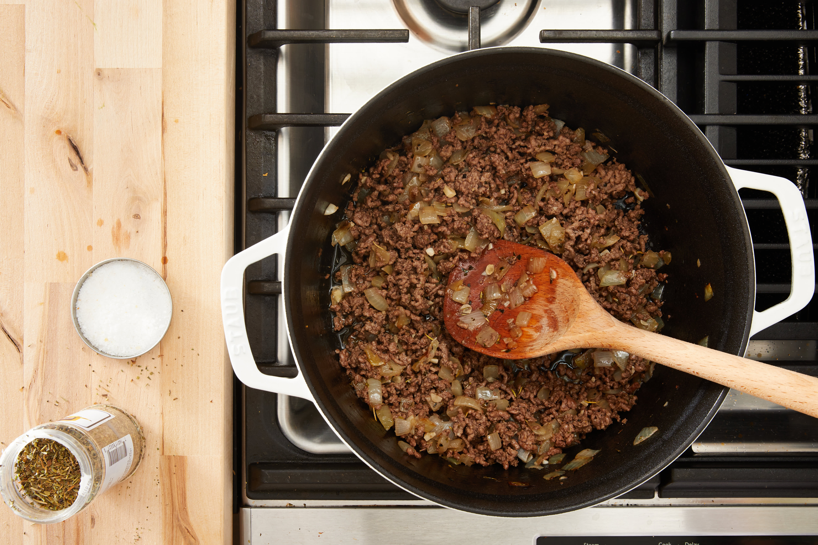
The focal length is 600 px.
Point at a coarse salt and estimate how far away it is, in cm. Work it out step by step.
Position in the image: (123, 308)
Endpoints: (123, 260), (123, 356)
Apparent size = 356 - 260 = 96 px
Physical size ≈ 5.4 cm
Distance = focal length · physical size / apparent size = 600 · 5.4 / 96 = 33.8 cm
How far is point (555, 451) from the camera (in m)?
0.351
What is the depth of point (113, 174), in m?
0.336
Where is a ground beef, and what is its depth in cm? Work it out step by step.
Position in the image: (421, 281)
Endpoints: (468, 462), (507, 107)
Apparent size = √((507 - 468)² + (462 - 107)²) = 357 px
Physical size ≈ 21.3 cm
Distance = focal length · physical size / apparent size = 600 · 21.3 / 357 = 35.8 cm
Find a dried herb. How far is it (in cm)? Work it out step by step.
Position in the image: (48, 474)
Endpoints: (30, 442), (66, 506)
Apparent size = √((66 - 30)² + (506 - 442)²) = 73 px
Physical size ≈ 3.9 cm
Distance = focal length · physical size / apparent size = 600 · 3.9 / 73 = 32.1 cm
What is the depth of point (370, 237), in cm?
35.5
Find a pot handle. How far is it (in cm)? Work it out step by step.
Position in the image: (239, 326)
Endpoints: (244, 251), (262, 388)
Apparent size = √((262 - 244)² + (388 - 251)²) = 138 px
Physical size ≈ 7.0 cm
Distance = focal length · physical size / apparent size = 600 · 7.0 / 138 = 30.4 cm
